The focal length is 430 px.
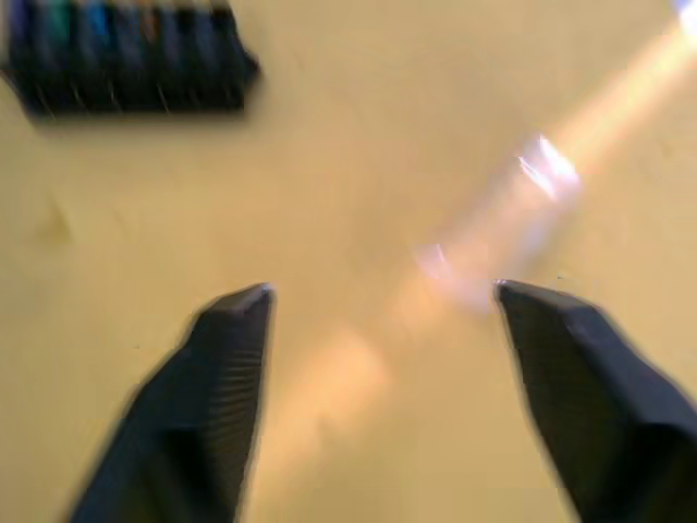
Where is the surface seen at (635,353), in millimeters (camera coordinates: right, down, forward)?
(44, 14, 67)

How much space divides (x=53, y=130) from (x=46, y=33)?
0.035 m

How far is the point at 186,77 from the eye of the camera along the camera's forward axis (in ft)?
0.569

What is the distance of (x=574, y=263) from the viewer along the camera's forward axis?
20.3 cm

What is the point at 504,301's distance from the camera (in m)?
0.103

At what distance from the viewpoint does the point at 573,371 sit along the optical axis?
0.069 meters

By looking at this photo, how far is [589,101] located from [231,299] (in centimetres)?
26.3

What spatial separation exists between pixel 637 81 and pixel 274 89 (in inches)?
9.53

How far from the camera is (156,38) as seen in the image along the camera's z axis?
16.9 cm

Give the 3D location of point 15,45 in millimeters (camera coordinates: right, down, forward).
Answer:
(-123, -78, 154)

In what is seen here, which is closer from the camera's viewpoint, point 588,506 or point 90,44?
point 588,506

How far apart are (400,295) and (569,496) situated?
10.5cm

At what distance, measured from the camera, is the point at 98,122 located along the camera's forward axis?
0.565 ft

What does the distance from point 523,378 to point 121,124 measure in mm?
176

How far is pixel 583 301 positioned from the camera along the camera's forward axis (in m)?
0.079

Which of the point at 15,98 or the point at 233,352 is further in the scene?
the point at 15,98

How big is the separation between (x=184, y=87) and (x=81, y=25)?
42mm

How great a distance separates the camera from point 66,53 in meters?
0.158

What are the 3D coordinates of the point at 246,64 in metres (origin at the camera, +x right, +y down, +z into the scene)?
(-0.047, -0.085, 0.186)

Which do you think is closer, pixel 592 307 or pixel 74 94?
pixel 592 307

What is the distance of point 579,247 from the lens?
209mm
